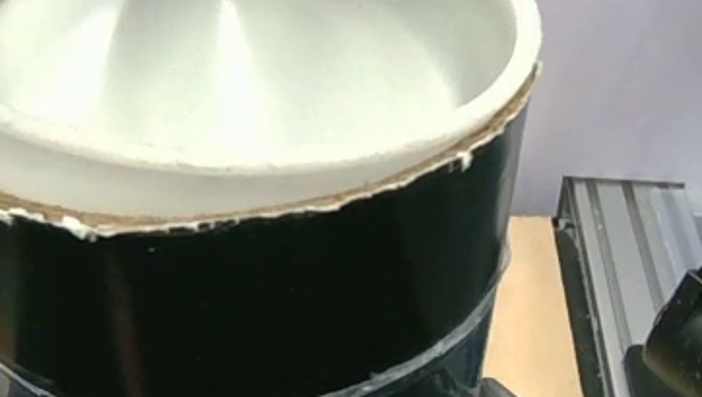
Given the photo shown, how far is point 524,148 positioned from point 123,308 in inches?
26.07

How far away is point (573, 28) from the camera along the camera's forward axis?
0.64 metres

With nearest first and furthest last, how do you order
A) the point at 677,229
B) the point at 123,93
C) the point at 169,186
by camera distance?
the point at 169,186, the point at 123,93, the point at 677,229

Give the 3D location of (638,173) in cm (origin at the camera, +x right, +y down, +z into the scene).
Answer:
(24.2, -2.0, 71.2)

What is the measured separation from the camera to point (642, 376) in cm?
54.4

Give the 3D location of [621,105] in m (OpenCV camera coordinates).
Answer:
(0.215, -0.073, 0.677)

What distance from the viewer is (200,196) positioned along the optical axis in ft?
0.21

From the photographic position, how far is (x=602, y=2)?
0.63 m

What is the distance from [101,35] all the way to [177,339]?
3.8cm

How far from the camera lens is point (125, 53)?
0.09 metres

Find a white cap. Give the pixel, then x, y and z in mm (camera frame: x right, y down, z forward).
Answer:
[208,39], at (-15, -17, 91)

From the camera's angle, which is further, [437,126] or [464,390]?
[464,390]

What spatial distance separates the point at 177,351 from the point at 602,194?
68.1 centimetres

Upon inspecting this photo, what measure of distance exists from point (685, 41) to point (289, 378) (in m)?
0.63

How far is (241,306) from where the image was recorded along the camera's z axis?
6.9cm

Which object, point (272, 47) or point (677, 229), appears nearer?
point (272, 47)

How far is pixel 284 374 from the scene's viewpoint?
0.07m

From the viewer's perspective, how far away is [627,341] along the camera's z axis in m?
0.58
